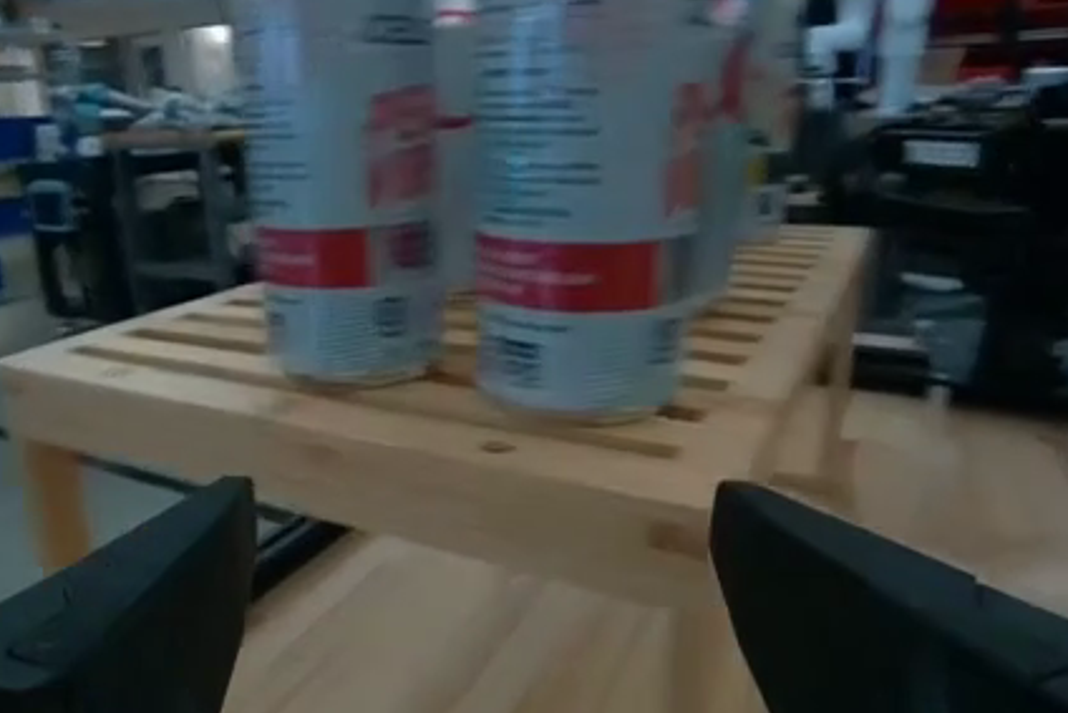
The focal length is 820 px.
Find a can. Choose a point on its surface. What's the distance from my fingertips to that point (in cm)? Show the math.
Where the fingertips would meet: pixel (506, 526), depth ≈ 11.0 cm
Can: pixel (333, 36), depth ≈ 20.7 cm
Forward = object depth - fingertip depth = 20.7 - 11.0 = 9.7 cm
Right of the fingertips ≈ -3.5 cm
Down from the fingertips ≈ -10.8 cm
Distance = √(forward² + right² + down²) = √(9.7² + (-3.5)² + (-10.8)²) = 14.9 cm
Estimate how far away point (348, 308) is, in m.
0.231
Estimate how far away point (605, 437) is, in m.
0.200
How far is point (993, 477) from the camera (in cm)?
53.2
